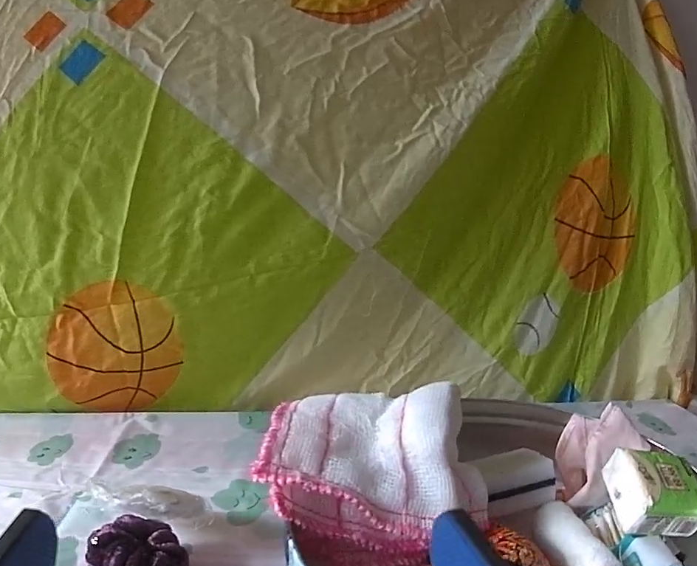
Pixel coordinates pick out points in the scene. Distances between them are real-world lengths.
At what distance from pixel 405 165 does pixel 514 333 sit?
22.0 centimetres

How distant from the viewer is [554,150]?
0.477 meters

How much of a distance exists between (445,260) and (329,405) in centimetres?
26.5

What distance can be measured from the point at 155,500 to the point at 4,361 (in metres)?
0.302

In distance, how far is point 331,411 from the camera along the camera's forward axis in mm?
248

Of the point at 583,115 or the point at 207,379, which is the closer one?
the point at 207,379

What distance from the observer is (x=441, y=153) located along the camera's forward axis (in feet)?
1.416

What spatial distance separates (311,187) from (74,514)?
34.2 centimetres

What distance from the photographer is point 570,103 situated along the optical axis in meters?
0.471

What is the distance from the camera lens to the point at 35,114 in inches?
13.64

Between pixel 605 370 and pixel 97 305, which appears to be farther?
pixel 605 370

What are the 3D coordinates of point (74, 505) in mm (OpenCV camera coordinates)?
(-199, 160, 257)

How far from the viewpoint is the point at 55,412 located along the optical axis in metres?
0.405

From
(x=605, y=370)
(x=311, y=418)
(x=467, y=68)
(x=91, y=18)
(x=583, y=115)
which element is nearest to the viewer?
(x=311, y=418)

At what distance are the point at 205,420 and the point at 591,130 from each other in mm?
563

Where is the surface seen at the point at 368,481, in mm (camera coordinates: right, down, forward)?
(12, 94, 202)

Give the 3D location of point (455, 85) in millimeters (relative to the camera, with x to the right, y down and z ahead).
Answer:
(119, -207, 431)

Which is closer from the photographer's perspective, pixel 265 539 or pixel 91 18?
pixel 265 539

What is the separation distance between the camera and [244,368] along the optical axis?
44.3 centimetres

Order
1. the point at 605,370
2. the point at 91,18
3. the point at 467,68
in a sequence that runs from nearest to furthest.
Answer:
the point at 91,18
the point at 467,68
the point at 605,370

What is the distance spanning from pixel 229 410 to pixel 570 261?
1.397 feet

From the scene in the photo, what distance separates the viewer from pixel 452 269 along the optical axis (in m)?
0.477

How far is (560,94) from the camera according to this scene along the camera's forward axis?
18.30 inches
